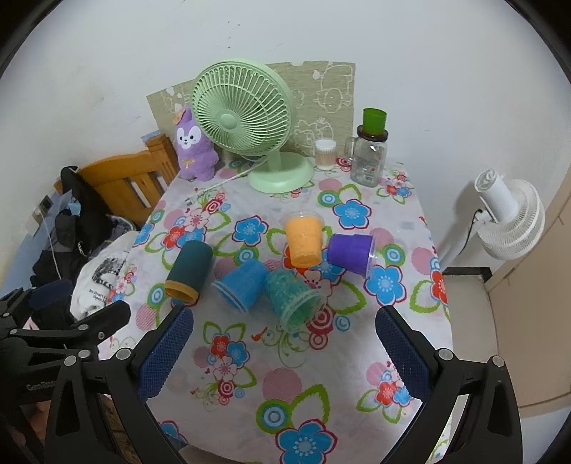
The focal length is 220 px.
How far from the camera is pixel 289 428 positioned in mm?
236

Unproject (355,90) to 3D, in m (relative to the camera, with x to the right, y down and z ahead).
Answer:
(0.184, -0.393, 0.439)

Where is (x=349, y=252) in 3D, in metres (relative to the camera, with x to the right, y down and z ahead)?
(0.105, 0.013, 0.341)

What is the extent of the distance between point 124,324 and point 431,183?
32.89 inches

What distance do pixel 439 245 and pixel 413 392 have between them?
40.54 inches

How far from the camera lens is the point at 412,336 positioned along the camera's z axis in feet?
0.253

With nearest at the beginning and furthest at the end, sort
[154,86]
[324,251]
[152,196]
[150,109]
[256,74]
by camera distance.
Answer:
[256,74] < [324,251] < [154,86] < [150,109] < [152,196]

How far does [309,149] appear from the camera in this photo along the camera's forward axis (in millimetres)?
608

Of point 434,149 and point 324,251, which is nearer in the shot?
point 324,251

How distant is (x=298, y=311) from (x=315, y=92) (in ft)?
1.690

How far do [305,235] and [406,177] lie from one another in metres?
0.386

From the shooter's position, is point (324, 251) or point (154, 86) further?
point (154, 86)

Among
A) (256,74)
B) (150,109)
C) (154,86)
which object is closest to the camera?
(256,74)

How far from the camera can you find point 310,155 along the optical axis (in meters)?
0.621

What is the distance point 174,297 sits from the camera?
0.376 meters

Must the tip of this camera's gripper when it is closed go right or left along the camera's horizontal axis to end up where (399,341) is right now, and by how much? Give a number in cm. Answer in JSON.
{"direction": "right", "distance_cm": 5.1}

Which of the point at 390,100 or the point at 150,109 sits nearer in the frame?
the point at 390,100

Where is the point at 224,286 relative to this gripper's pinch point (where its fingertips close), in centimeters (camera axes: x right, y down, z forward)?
(-8.8, 2.4, 18.0)

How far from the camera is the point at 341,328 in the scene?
32.1cm

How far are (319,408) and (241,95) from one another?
0.500 m

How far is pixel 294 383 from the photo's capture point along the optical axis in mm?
280

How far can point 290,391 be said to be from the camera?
0.273 metres

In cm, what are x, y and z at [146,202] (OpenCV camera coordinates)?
(-63.2, -19.4, 85.9)

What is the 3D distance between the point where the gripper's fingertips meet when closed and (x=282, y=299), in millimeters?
177

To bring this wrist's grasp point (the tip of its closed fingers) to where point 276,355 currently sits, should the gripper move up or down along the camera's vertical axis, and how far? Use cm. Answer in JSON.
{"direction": "down", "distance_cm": 13.5}

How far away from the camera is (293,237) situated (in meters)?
0.377

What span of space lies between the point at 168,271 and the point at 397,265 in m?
0.467
